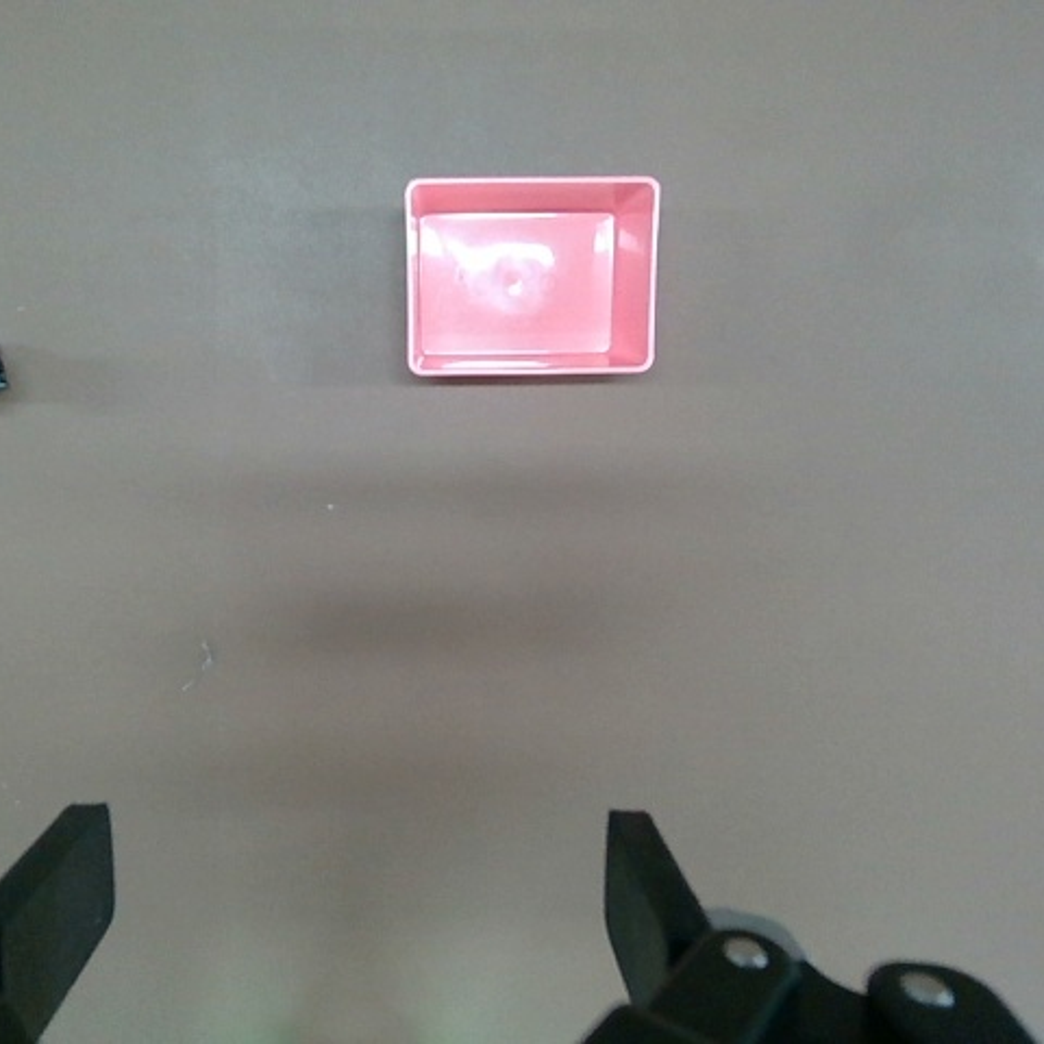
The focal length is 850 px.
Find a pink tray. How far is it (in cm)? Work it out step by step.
Pixel: (531, 270)
Endpoints: (409, 276), (653, 276)
Span in the image = 653 - 409 = 244 px
Physical span ≈ 15.1 cm
Distance from the camera = focal length · physical span / span in the image = 850 · 15.1 / 244 = 52.6 cm
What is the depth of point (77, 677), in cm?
59.8
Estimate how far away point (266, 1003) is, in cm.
66.0
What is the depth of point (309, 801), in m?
0.62
